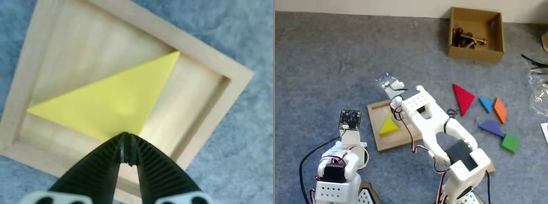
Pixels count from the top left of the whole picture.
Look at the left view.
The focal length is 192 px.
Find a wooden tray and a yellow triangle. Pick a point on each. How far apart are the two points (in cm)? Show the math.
Wooden tray: at (211, 107), depth ≈ 12.0 cm
Yellow triangle: at (111, 102), depth ≈ 11.6 cm
Gap in the image plane ≈ 6.2 cm
Depth gap = 12.0 - 11.6 = 0.4 cm
Distance = √(gap in the image plane² + depth gap²) = √(6.2² + 0.4²) = 6.2 cm
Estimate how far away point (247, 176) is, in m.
0.144
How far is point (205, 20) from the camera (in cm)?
11.0
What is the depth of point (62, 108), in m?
0.116
